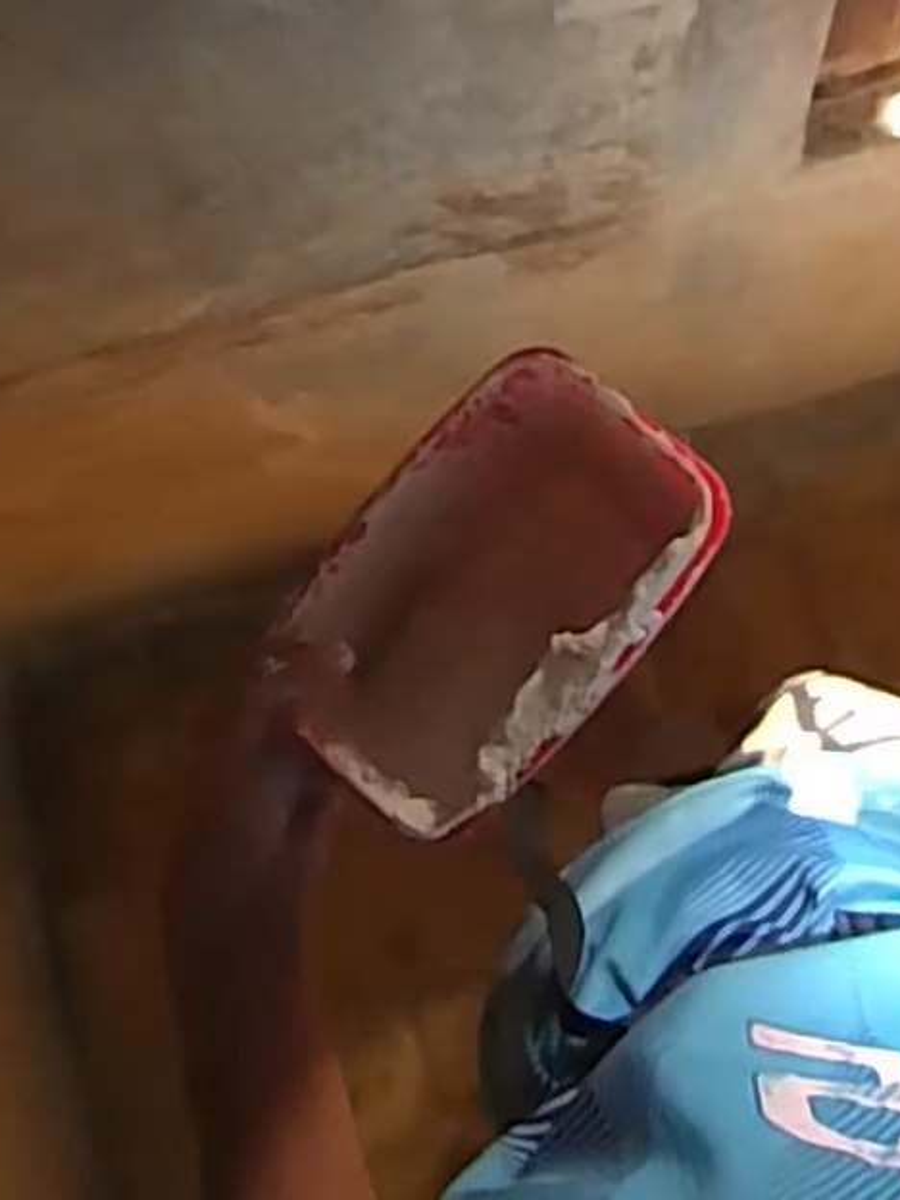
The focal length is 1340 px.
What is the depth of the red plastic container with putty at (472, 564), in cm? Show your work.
Edges: (644, 414), (339, 777)
Physical size ≈ 16.7 cm
Size in the image = sqrt((644 - 339)^2 + (777 - 414)^2) = 474 px
Distance from the camera = focal length * physical size / size in the image = 1340 * 16.7 / 474 = 47.2 cm
